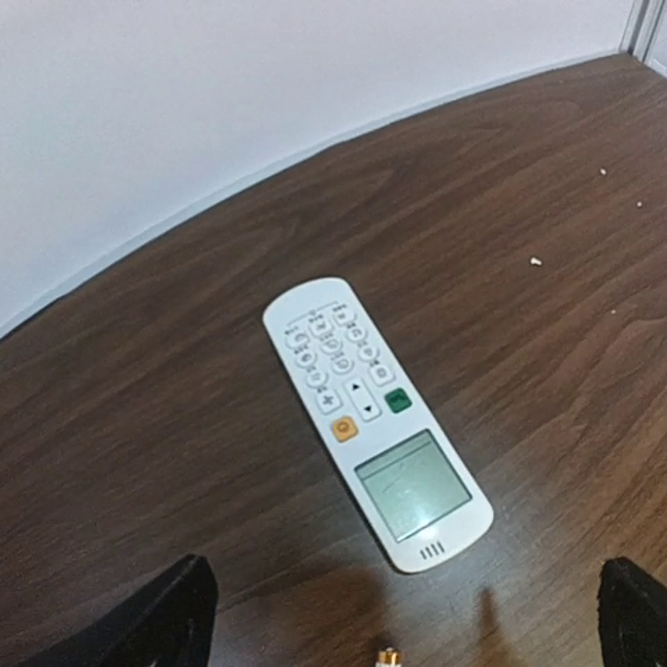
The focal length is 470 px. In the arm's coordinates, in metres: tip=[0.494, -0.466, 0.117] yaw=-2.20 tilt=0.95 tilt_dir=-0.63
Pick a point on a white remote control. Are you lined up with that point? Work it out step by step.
White remote control: at (427, 510)
Going straight down, the gripper lands at: (405, 592)
Gap right in the image ≈ 0.009 m
Gap up in the image ≈ 0.032 m
Image right, in the arm's axes = (cos(yaw), sin(yaw)) = (cos(-2.20), sin(-2.20)) = (-0.589, -0.808)
Image up, in the arm's axes = (-sin(yaw), cos(yaw)) = (0.808, -0.589)
Move = gap right × image right + gap up × image up = 0.009 × (-0.589, -0.808) + 0.032 × (0.808, -0.589) = (0.021, -0.026) m
Target = tip + move = (0.494, -0.466) + (0.021, -0.026) = (0.515, -0.492) m
Length of the move = √(0.021² + (-0.026)²) = 0.033 m
Lined up (within 0.02 m)? 0.033 ≥ 0.02, so no
